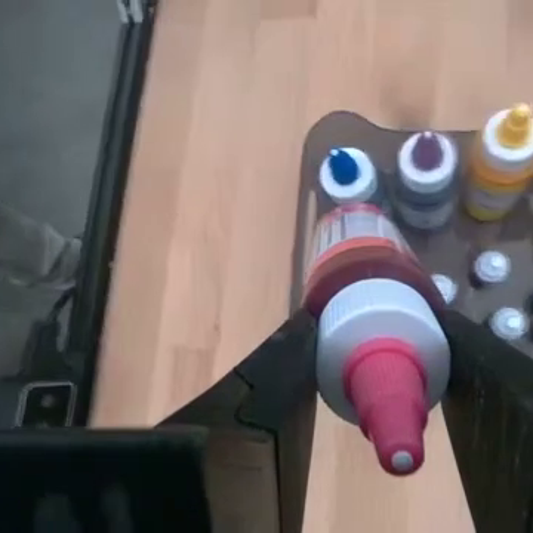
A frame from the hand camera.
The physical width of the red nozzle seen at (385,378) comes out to 1.2 centimetres.
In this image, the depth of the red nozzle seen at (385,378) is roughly 8.3 centimetres.
